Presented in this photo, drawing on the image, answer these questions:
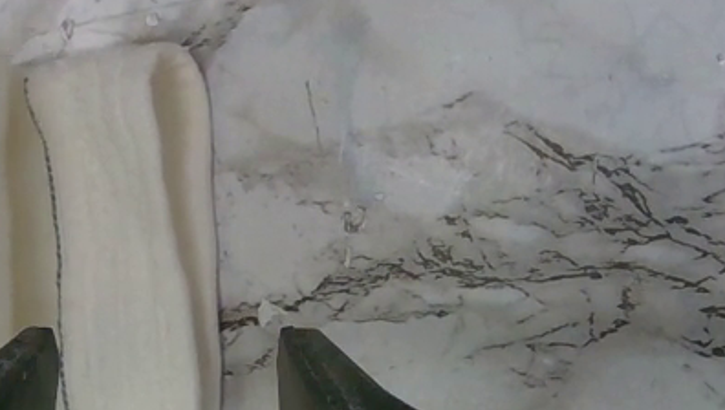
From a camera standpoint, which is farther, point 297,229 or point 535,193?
point 297,229

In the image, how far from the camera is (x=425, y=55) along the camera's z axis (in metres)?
0.231

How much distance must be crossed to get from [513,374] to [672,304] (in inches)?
1.68

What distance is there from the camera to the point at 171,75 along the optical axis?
260 millimetres

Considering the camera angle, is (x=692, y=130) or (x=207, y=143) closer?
(x=692, y=130)

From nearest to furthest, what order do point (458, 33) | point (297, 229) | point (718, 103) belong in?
point (718, 103) < point (458, 33) < point (297, 229)

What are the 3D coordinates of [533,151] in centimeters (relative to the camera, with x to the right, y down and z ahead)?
(4.3, -1.4, 22.0)

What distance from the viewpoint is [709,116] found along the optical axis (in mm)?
203

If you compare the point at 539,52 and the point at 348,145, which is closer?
the point at 539,52

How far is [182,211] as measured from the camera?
26.0 cm

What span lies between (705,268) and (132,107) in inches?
6.75

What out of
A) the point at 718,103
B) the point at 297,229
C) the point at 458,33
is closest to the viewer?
the point at 718,103

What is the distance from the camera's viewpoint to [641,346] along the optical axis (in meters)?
0.210

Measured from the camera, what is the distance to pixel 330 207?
0.244 m

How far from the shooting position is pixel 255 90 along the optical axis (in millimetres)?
254

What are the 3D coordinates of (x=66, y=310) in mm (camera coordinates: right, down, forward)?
(-108, 38, 276)

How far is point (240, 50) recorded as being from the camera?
0.256 meters

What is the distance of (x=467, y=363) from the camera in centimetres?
22.8

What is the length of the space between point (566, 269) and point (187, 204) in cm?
11.9

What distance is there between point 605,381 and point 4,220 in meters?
0.180

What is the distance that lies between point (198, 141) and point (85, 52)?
0.210ft

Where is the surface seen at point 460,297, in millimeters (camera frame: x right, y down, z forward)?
(26, 26, 228)

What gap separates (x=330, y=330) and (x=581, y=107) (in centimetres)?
9.4
